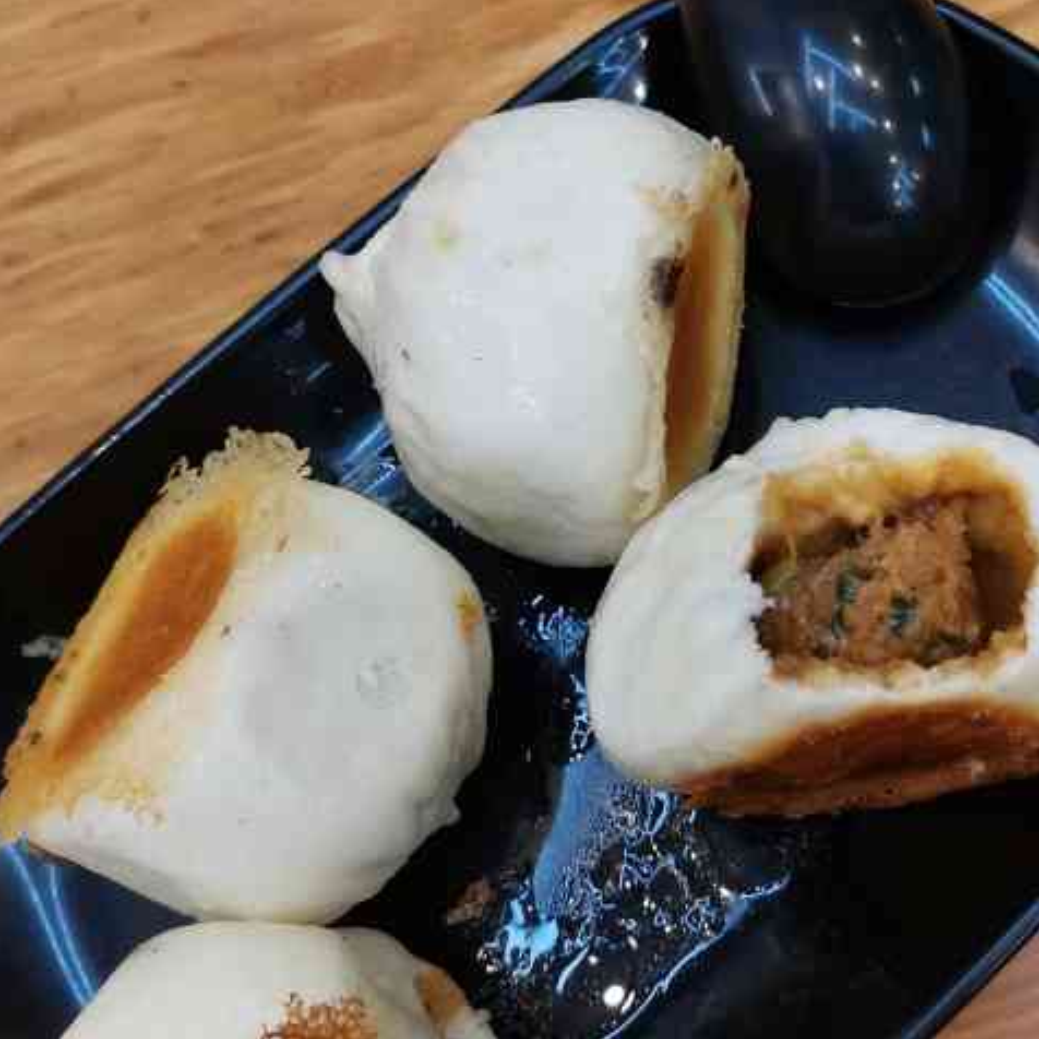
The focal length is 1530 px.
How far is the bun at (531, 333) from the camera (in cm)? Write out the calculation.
Opposite edges: (543, 102), (546, 565)
True size ≈ 6.8 cm
Apparent size = √((546 - 543)² + (565 - 102)²) = 463 px
Distance from the camera = focal length × true size / apparent size = 1530 × 6.8 / 463 = 22.5 cm
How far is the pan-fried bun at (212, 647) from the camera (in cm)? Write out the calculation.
Opposite edges: (389, 510), (148, 900)
True size ≈ 6.5 cm
Apparent size = √((389 - 148)² + (900 - 510)²) = 458 px
Distance from the camera = focal length × true size / apparent size = 1530 × 6.5 / 458 = 21.7 cm
